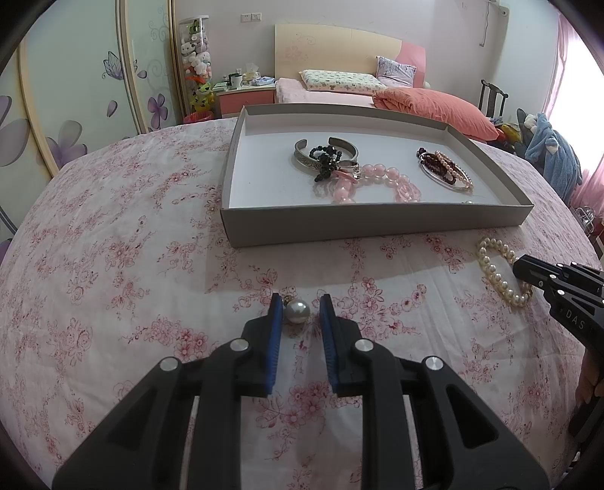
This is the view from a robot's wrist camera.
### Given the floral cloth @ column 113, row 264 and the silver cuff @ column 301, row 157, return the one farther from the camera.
The silver cuff.

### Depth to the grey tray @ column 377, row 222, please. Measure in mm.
149 millimeters.

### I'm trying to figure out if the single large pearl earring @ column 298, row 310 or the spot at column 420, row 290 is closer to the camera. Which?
The single large pearl earring @ column 298, row 310.

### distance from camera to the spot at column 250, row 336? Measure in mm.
85 millimeters.

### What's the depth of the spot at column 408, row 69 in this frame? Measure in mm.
1550 millimeters.

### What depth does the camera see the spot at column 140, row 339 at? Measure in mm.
106 millimeters.

